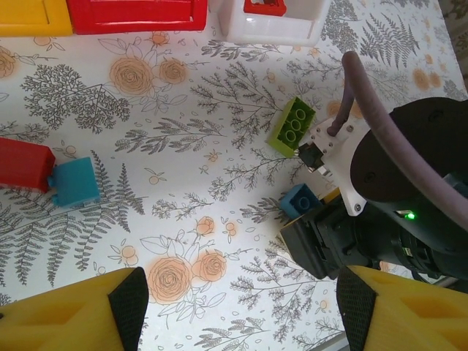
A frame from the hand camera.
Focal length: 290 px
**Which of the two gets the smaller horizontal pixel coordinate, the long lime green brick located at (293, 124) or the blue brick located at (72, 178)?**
the blue brick

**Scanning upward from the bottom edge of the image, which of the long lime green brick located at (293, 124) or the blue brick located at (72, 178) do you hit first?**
the blue brick

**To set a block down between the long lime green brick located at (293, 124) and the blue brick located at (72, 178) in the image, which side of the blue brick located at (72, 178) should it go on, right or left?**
right

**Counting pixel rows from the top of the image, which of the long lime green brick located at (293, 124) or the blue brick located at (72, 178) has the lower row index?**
the long lime green brick

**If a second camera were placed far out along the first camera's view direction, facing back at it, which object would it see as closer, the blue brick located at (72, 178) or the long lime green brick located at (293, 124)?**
the long lime green brick

